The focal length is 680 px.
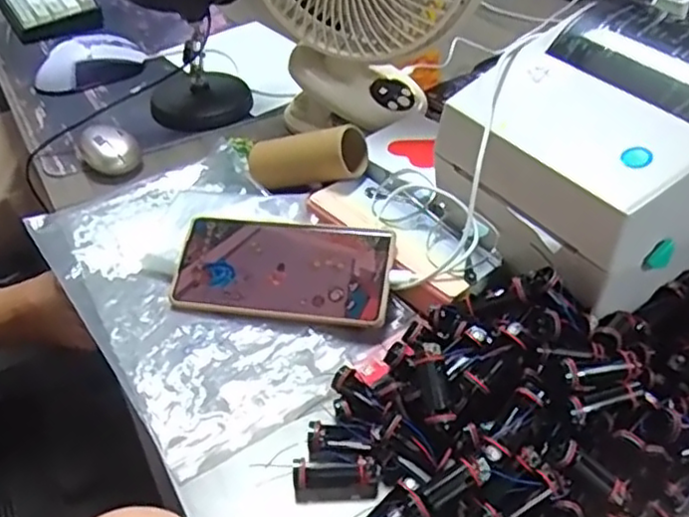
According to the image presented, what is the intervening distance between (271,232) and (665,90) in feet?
0.946

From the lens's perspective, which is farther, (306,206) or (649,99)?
(306,206)

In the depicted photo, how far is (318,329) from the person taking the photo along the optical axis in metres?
0.488

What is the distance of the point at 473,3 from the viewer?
57.8cm

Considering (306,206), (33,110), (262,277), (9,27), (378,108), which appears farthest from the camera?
(9,27)

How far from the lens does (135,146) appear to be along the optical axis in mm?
655

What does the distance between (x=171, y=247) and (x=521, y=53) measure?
304 mm

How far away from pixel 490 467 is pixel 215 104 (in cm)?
49.5

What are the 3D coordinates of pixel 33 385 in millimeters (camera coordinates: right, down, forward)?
(-618, 252, 1344)

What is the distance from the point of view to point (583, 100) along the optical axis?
0.456m

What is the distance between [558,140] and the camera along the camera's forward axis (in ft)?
1.432

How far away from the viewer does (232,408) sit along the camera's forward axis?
44.0cm

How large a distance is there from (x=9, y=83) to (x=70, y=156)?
0.178 m

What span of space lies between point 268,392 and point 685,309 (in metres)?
0.283

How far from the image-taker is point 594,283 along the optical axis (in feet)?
1.380

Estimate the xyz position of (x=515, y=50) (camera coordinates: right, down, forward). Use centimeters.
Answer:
(12.7, -15.5, 50.2)

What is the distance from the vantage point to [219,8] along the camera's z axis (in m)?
0.940

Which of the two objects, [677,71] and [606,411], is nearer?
[606,411]

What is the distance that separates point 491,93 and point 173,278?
271mm

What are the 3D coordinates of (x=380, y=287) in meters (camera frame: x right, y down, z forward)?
(0.026, 0.021, 0.482)

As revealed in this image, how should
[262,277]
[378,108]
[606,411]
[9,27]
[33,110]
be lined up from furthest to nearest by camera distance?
[9,27] > [33,110] > [378,108] > [262,277] > [606,411]

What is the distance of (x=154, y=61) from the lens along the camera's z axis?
2.702 feet

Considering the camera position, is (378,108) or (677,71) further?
(378,108)
